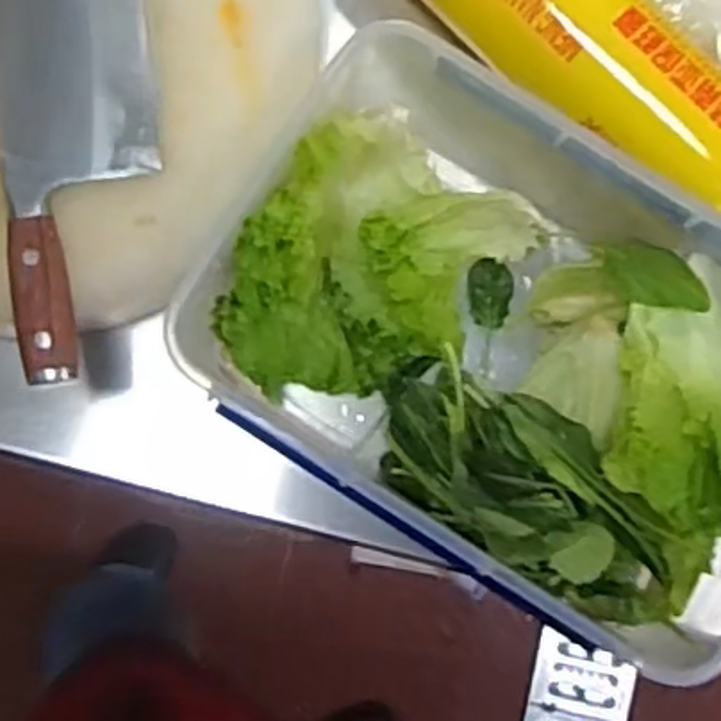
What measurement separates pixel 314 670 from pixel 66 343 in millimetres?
860

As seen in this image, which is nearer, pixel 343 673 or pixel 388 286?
pixel 388 286

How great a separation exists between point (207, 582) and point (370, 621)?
0.219 meters

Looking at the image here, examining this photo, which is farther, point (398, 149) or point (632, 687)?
point (632, 687)

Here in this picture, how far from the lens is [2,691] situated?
1.219 m

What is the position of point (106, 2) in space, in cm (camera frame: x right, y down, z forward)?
(-15.0, -21.2, 58.1)

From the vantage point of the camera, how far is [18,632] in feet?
4.060

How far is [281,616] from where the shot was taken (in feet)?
4.200

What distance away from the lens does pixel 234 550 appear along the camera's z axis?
4.143 feet

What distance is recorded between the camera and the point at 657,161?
23.52 inches

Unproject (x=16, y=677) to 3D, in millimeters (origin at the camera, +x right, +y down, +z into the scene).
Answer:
(-428, 395, 1229)

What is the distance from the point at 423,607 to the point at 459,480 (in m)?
0.765

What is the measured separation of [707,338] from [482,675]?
0.838 m

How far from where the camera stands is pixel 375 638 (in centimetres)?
129.9

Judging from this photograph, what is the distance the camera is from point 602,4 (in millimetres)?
587

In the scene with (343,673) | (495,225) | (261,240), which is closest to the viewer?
(261,240)

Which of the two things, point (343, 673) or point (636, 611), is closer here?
point (636, 611)

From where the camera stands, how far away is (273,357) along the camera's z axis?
0.587 m

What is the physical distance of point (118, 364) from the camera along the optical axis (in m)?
0.638

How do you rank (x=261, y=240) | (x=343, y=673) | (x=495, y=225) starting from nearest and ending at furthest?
(x=261, y=240) → (x=495, y=225) → (x=343, y=673)

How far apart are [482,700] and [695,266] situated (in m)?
0.873

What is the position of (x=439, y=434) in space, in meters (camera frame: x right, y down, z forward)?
(0.048, 0.045, 0.606)

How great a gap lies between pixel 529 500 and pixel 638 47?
271 mm
